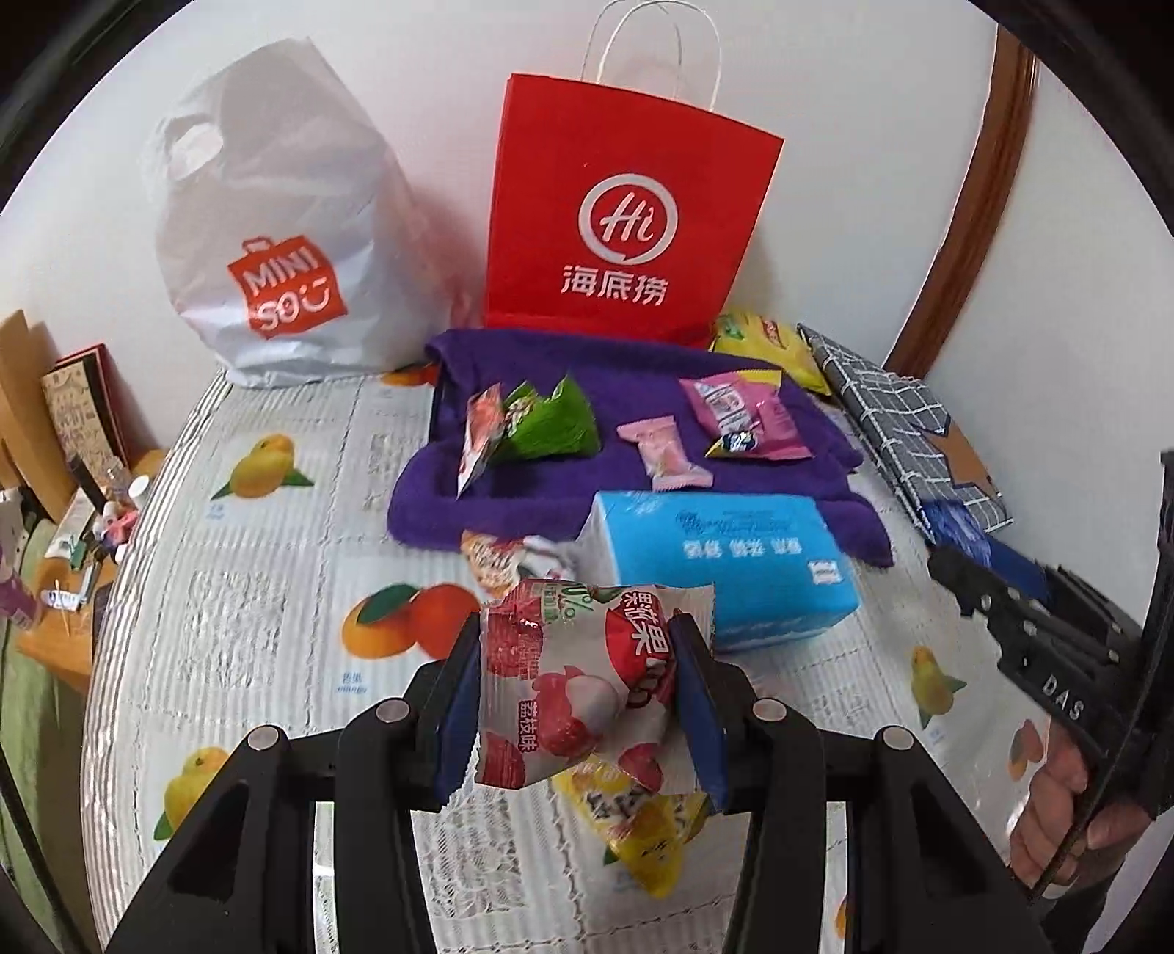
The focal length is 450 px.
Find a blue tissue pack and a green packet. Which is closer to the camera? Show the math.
Blue tissue pack: pixel (772, 561), depth: about 23.1 cm
Green packet: pixel (552, 425), depth: about 30.0 cm
Depths: 23.1 < 30.0
Closer: blue tissue pack
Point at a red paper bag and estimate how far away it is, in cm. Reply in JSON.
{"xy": [625, 200], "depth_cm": 30.5}
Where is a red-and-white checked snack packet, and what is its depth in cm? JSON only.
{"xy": [577, 664], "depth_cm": 9.8}
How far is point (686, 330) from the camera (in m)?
0.409
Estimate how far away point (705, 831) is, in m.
0.181
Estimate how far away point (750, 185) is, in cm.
29.0
